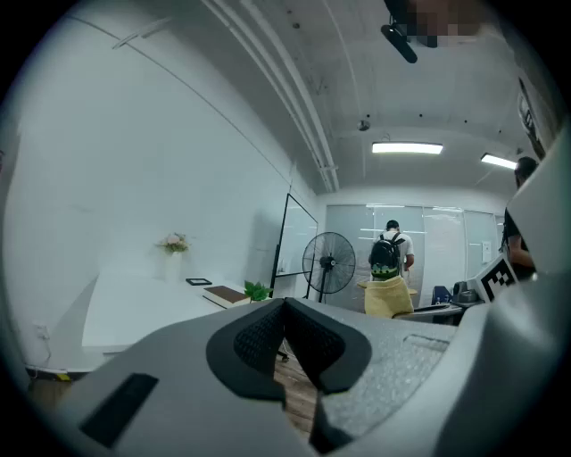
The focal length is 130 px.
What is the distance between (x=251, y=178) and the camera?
1382 mm

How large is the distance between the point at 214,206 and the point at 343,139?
3049 mm

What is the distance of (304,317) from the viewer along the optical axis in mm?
79

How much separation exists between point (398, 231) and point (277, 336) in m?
2.254

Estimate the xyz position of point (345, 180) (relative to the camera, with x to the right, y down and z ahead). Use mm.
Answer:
(1486, -1172, 3062)

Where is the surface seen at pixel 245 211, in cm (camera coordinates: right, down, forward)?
(-40.7, -17.6, 134.5)

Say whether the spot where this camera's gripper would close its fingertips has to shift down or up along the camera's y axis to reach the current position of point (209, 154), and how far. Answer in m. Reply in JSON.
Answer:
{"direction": "up", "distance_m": 0.654}

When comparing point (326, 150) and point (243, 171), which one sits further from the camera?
point (326, 150)

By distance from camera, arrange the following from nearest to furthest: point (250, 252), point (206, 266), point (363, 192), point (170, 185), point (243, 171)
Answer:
point (170, 185) → point (206, 266) → point (243, 171) → point (250, 252) → point (363, 192)

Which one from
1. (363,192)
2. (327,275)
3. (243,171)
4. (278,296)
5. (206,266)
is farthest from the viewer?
(363,192)

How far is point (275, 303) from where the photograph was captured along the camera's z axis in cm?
9.8

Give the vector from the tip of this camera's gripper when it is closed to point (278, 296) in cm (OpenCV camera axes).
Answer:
(-11.1, 101.2, 184.2)

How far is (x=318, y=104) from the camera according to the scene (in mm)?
1700

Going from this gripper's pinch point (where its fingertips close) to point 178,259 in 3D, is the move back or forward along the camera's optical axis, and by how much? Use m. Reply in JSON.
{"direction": "forward", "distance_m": 0.589}

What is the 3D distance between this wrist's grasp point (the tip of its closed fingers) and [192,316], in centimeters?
59.5

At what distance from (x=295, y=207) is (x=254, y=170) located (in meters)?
0.660

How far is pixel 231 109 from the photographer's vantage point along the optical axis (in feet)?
3.409

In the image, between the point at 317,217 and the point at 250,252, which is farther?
the point at 317,217

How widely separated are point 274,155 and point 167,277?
5.905ft

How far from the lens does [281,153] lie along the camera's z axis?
1.886 m

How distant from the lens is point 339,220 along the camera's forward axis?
2.973 m

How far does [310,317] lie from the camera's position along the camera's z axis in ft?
0.246

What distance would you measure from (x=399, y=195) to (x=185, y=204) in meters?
3.716

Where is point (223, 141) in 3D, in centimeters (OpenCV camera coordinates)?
(-56.1, -78.7, 103.5)

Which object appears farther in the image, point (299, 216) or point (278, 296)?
point (278, 296)

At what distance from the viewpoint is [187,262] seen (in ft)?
2.768

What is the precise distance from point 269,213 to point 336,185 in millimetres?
1983
